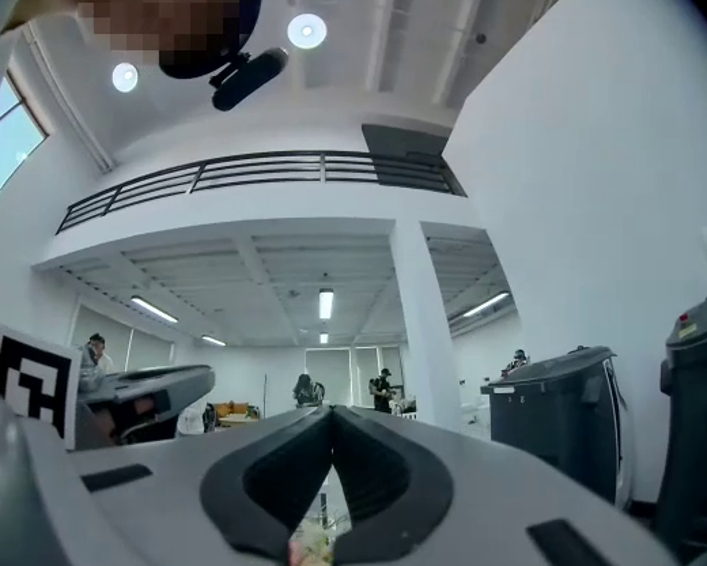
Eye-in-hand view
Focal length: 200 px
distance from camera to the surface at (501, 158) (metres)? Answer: about 1.626 metres
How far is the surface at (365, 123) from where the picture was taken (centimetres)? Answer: about 312.8 centimetres
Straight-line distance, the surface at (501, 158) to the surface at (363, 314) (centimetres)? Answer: about 380.4 centimetres
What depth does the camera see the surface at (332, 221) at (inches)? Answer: about 66.9 inches
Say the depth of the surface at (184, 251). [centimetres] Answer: about 204.6 centimetres
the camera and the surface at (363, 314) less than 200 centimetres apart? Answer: no
